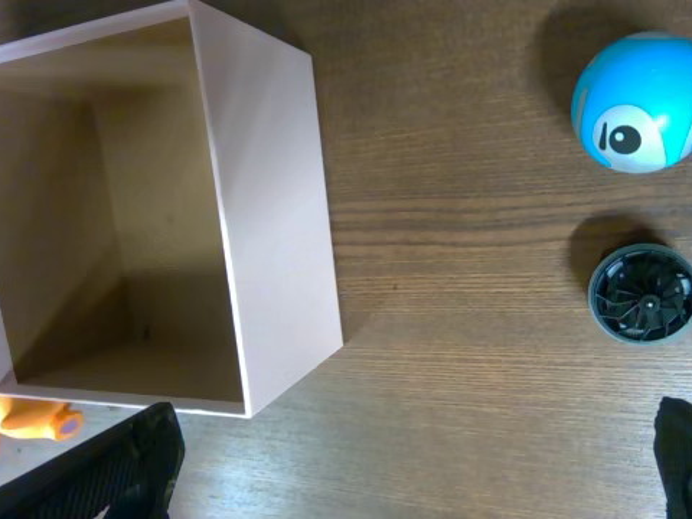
Compared with the jaws, is the gripped orange toy located at [20, 418] on the left or the right?
a: right
b: left
b
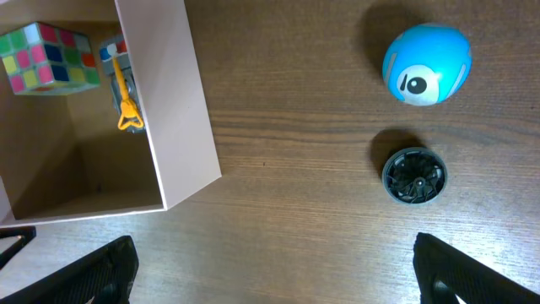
Compared with the jaws, is the cube located at [45, 51] on the left or the right?
a: right
b: left
b
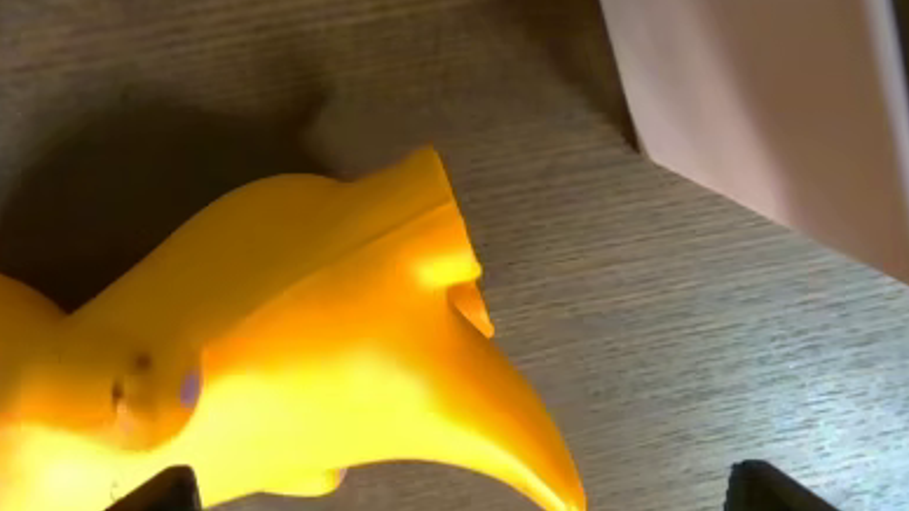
Compared with the jaws, is the gripped orange toy located at [279, 359] on the left or the right?
a: right
b: left
b
